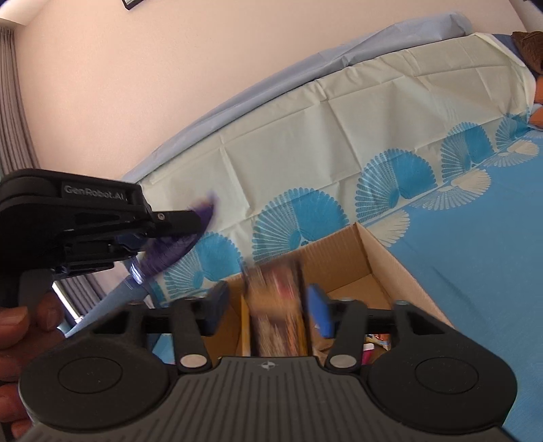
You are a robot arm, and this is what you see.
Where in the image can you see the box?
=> x=339, y=252
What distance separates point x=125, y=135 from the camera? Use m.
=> ~0.819 m
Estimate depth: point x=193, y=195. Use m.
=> ~0.694 m
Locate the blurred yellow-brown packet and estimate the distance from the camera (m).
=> x=278, y=306, 0.119 m
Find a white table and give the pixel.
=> There isn't a white table in this view.
